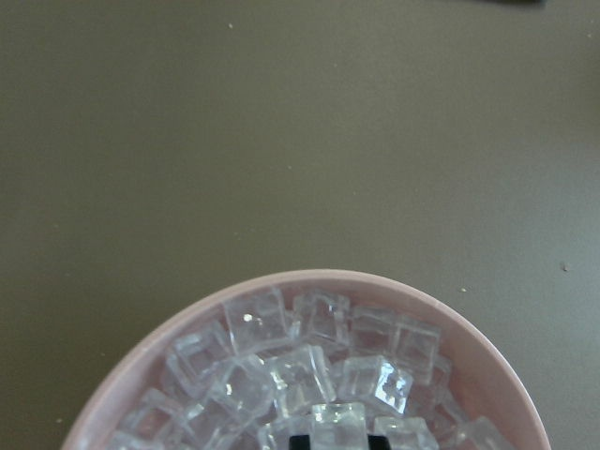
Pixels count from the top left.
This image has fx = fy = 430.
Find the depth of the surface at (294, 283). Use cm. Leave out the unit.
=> 17.6
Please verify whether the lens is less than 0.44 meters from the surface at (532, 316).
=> Yep.
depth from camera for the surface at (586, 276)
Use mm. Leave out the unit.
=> 308
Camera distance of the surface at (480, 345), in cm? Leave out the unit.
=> 18.4
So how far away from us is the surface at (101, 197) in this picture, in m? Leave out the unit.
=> 0.250
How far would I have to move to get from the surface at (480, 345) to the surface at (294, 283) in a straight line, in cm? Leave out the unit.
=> 8.4
